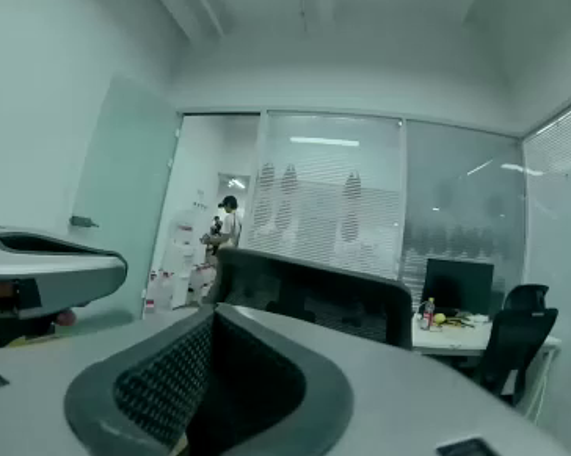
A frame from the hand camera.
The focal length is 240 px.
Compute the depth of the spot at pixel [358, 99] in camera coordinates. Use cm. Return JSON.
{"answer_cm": 199.4}
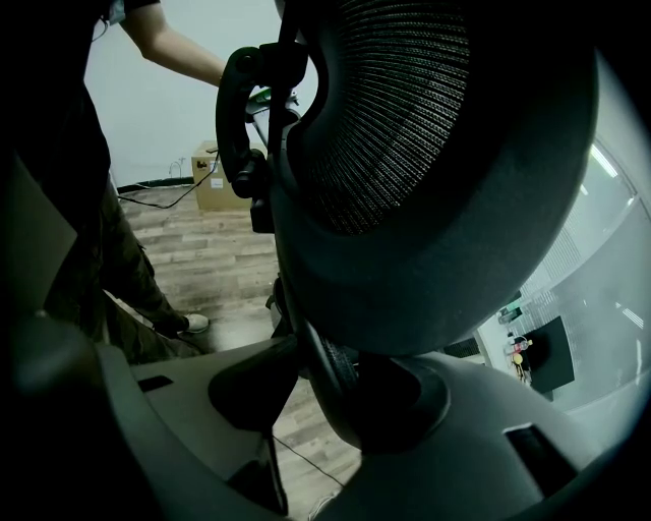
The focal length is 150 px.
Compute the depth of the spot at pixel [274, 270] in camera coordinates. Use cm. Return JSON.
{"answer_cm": 117.1}
